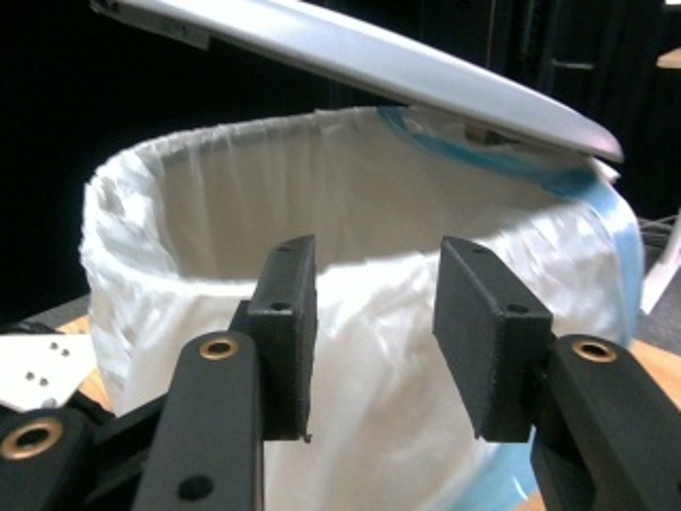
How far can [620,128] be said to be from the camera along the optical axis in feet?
5.330

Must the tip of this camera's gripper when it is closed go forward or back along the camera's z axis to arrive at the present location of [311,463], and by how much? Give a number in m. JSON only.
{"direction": "forward", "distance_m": 0.031}

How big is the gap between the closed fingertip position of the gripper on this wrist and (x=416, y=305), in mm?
31

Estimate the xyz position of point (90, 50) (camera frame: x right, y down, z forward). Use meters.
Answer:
(-0.525, -0.431, 0.954)

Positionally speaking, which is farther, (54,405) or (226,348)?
(54,405)

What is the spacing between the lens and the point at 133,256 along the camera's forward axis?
0.154 meters

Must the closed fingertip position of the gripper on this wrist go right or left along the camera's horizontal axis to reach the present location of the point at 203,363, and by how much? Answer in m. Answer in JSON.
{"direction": "left", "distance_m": 0.027}

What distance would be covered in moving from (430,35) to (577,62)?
0.554m

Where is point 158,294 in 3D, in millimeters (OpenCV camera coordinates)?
(-51, 11, 129)

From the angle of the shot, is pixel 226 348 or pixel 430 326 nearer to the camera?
pixel 226 348

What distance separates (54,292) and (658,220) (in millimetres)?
2077

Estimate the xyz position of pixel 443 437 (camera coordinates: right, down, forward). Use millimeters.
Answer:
(37, 65, 165)

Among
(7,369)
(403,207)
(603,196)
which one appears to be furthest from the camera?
(403,207)

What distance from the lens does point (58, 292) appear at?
3.536 ft

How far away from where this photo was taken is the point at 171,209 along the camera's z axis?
0.257m

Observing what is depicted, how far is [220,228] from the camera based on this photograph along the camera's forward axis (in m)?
0.292

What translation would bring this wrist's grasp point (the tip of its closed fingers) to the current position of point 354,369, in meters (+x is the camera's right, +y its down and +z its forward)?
(-0.003, 0.026, 0.021)

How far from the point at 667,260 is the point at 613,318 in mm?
1823

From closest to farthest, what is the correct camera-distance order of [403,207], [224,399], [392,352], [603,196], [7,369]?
[224,399]
[392,352]
[603,196]
[7,369]
[403,207]

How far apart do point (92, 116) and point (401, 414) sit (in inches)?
42.35

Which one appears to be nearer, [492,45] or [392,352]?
[392,352]

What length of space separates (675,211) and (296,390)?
2157 millimetres

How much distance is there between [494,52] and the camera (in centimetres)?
124.2

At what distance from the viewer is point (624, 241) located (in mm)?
168

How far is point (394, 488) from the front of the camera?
0.165 meters

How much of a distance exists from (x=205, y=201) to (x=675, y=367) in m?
0.442

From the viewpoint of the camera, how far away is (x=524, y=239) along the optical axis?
15.0 centimetres
